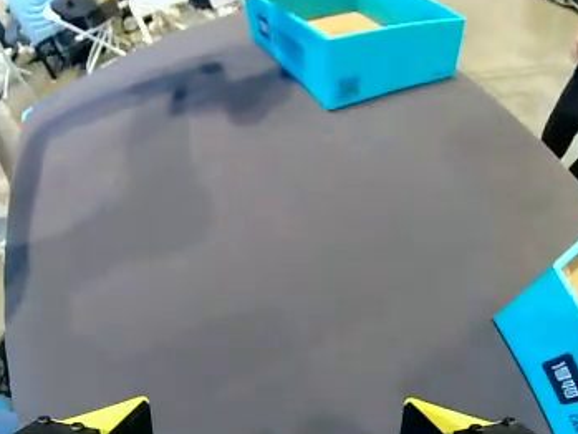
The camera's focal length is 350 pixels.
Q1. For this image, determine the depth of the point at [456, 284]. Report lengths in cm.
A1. 38.5

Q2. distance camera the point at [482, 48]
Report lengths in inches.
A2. 84.4

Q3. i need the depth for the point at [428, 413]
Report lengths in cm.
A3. 9.3

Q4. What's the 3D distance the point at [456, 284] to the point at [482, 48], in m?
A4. 2.580

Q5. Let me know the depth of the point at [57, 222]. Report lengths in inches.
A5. 20.2

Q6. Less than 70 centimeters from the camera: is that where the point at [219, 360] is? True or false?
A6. true

